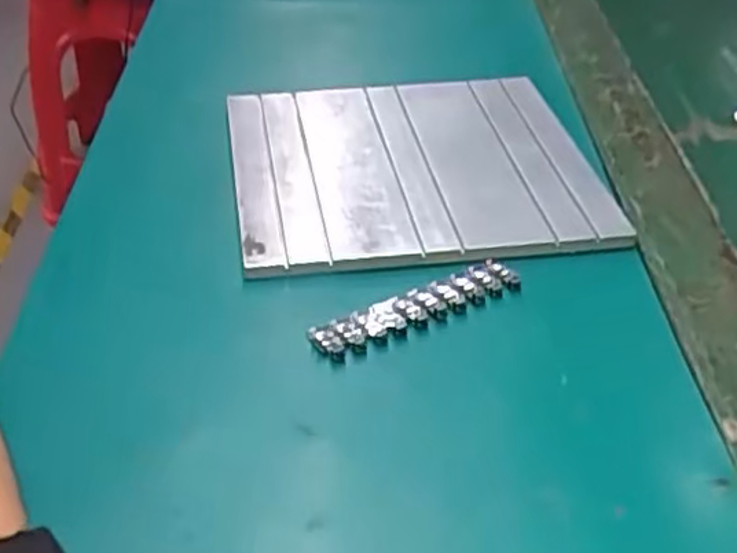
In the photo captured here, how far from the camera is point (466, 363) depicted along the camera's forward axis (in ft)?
1.272

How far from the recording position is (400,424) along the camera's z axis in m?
0.356

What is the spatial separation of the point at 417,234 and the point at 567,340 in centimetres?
9.3

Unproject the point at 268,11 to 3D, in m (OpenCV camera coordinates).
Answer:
(-0.085, -0.225, 0.745)

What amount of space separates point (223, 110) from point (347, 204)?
0.417 feet

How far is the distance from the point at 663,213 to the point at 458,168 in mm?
113

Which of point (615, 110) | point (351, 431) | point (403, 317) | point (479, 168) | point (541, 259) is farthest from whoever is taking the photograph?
point (615, 110)

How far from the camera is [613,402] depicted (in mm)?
373

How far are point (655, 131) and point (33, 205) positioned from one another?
4.748ft

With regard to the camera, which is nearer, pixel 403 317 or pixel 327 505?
pixel 327 505

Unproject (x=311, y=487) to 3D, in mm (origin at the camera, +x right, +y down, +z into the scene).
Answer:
(-22, 80, 327)

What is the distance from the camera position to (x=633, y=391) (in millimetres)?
378

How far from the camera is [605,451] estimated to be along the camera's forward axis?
0.349m

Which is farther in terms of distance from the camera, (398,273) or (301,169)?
(301,169)

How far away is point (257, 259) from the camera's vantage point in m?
0.424

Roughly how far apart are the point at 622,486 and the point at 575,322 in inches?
3.85

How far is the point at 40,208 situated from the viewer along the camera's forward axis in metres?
1.712

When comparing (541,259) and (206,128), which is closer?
(541,259)

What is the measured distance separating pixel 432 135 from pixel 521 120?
0.212 ft

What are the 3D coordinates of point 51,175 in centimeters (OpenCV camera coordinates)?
(-59.9, -19.1, 161.8)

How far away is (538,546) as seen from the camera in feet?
1.025

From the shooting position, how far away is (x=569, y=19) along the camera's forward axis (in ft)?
2.197

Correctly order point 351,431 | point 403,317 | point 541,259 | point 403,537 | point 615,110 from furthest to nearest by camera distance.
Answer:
point 615,110, point 541,259, point 403,317, point 351,431, point 403,537
